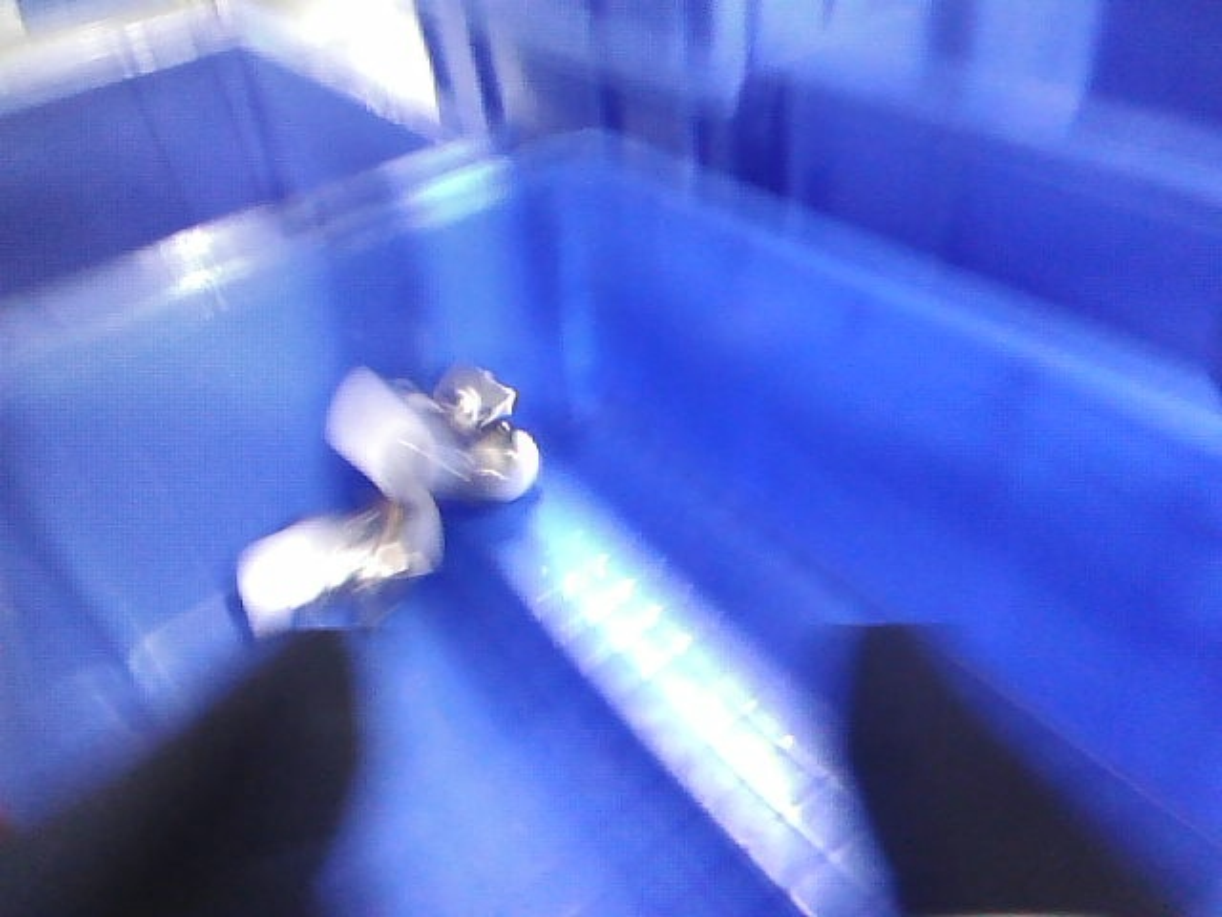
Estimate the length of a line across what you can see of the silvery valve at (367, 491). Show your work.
True span ≈ 15.6 cm
Endpoints: (243, 597), (497, 382)
Span in pixels = √((497 − 243)² + (597 − 382)²) = 333 px
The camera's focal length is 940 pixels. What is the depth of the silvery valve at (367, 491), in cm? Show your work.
Depth = focal length × true span / span in pixels = 940 × 15.6 / 333 = 44.0 cm
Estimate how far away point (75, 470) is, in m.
0.391
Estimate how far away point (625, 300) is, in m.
0.478
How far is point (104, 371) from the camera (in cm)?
38.5
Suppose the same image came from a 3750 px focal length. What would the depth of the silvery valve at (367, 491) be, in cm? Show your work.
Depth = focal length × true span / span in pixels = 3750 × 15.6 / 333 = 175.7 cm
